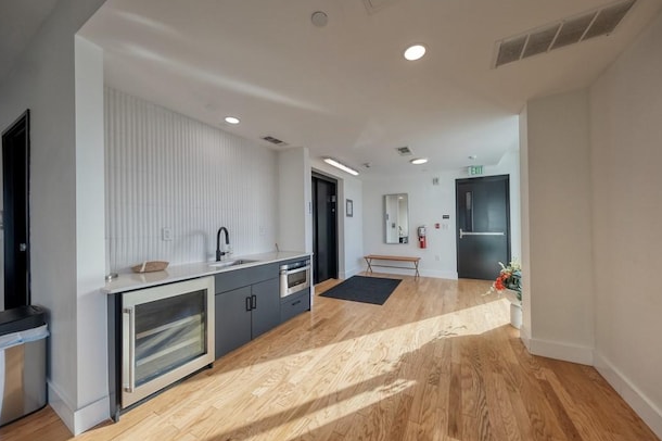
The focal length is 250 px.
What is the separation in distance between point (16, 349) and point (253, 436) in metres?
1.57

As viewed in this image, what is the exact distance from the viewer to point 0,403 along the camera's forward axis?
60.2 inches

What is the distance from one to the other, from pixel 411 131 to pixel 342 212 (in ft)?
8.65

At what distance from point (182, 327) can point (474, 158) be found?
4724 millimetres

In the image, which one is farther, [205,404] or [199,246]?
[199,246]

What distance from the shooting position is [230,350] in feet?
7.65

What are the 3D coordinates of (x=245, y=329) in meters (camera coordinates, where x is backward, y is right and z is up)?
(-2.48, -0.83, -1.08)

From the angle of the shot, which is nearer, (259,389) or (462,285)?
(259,389)

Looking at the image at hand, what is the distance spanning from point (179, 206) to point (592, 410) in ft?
12.0

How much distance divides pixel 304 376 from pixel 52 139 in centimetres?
241

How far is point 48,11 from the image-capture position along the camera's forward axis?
5.57 feet

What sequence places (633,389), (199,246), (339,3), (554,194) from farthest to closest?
(199,246), (554,194), (633,389), (339,3)

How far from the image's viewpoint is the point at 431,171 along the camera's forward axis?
17.8ft

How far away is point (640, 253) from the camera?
1.48m

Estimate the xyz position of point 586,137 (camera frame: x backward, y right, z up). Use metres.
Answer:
(-2.04, 2.16, 0.70)

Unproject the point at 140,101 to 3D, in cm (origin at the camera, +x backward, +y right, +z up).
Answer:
(-234, -173, 108)

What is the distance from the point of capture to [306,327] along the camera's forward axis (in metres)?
2.93

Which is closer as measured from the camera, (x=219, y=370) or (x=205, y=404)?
(x=205, y=404)

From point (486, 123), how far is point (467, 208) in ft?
9.16

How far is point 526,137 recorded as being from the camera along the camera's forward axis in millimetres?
2282

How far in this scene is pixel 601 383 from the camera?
5.82ft

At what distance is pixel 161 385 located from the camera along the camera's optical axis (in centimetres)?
179

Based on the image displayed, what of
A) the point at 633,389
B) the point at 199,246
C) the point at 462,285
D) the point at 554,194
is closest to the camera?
the point at 633,389
